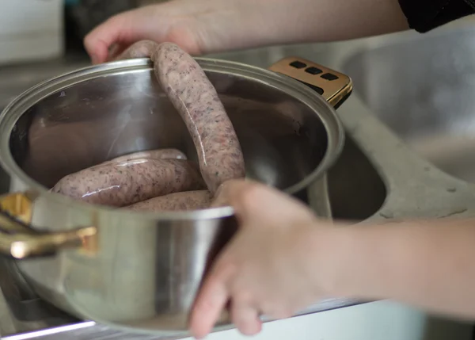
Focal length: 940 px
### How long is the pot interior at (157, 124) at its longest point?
24.0 cm

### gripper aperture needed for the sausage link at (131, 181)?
3.1 cm

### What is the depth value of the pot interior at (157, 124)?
74.9 cm

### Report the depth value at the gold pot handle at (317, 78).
73.1 cm

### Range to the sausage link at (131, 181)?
69.1 cm

